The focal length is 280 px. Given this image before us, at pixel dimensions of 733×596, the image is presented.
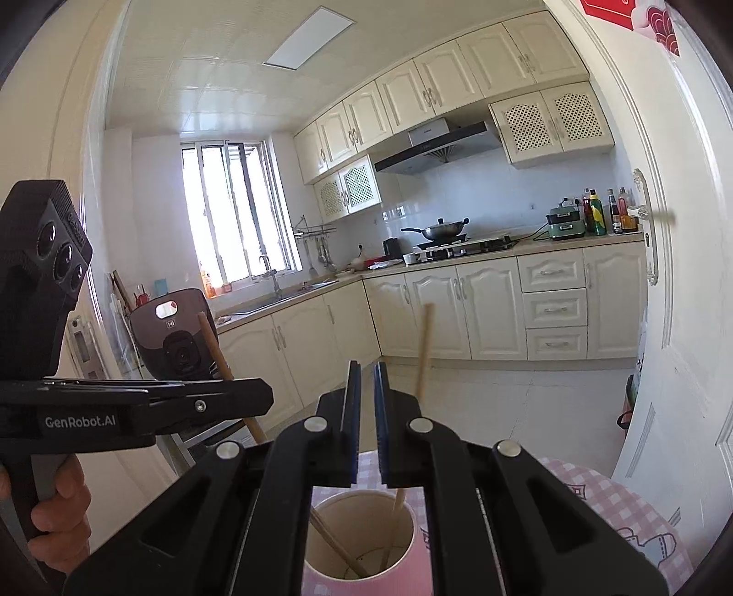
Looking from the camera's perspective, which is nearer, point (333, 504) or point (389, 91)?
point (333, 504)

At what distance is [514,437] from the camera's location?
3.481 feet

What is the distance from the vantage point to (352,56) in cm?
140.7

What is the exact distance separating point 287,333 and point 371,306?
793mm

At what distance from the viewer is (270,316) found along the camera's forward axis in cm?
162.6

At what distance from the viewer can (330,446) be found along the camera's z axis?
0.07m

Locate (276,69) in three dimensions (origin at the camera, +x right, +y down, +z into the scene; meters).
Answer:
(-0.596, -1.525, 1.358)

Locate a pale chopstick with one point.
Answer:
(423, 348)

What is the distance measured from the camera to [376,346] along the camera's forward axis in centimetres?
230.9

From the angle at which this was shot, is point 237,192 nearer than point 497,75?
No

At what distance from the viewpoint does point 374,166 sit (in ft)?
7.06

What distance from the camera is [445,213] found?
2.17 meters

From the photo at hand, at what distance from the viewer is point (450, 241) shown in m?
1.96

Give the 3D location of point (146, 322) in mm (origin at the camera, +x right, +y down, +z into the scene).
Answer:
(-631, 69, 632)

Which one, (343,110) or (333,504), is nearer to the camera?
(333,504)

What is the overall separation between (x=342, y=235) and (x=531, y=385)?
2225 millimetres

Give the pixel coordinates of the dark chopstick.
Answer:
(215, 348)

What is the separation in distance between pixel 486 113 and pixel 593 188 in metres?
0.91

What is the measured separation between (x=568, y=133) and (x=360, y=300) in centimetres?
192.7
